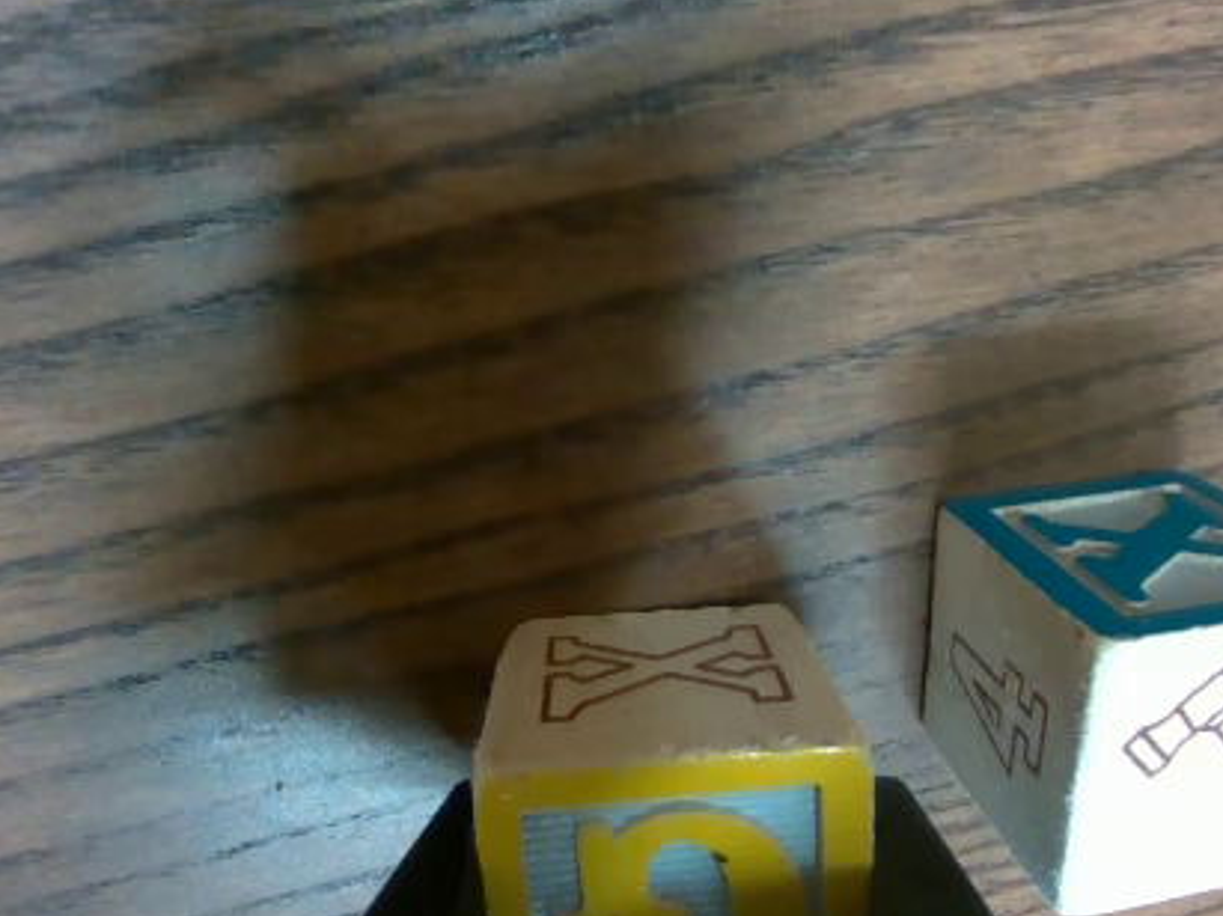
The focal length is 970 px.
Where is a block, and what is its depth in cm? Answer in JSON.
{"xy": [1159, 631], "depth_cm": 7.9}
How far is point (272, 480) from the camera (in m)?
0.087
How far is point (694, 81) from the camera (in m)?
0.082
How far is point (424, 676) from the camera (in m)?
0.098
